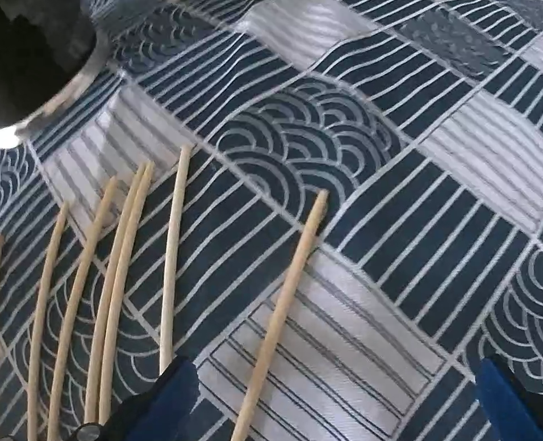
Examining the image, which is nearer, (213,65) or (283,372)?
(283,372)

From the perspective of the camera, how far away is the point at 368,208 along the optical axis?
5.76 inches

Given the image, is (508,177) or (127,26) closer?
(508,177)

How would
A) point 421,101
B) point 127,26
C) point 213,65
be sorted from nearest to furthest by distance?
point 421,101, point 213,65, point 127,26

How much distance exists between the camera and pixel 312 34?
201 millimetres

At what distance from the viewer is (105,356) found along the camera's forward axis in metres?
0.126

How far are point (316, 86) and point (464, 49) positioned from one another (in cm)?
11.7

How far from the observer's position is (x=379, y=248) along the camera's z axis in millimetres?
138

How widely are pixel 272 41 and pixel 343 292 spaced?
15.9 centimetres

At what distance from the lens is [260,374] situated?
0.120 m

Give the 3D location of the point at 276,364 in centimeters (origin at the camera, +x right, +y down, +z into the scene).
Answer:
(0.1, 5.3, 12.3)

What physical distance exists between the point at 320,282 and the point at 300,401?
4.7cm

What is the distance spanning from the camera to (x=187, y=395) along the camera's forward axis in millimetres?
96

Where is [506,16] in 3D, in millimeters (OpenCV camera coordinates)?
(195, -194, 220)

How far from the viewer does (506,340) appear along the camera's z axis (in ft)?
0.382

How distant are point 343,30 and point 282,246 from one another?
15.4 cm

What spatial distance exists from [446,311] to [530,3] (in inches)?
13.49

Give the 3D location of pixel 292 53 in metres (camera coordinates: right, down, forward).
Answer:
(0.009, -0.100, 0.193)

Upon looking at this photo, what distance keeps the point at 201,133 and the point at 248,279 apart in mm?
79

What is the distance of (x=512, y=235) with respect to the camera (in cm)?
13.6

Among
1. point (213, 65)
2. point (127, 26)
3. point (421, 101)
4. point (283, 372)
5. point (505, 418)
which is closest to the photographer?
point (505, 418)

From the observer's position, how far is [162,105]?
183mm
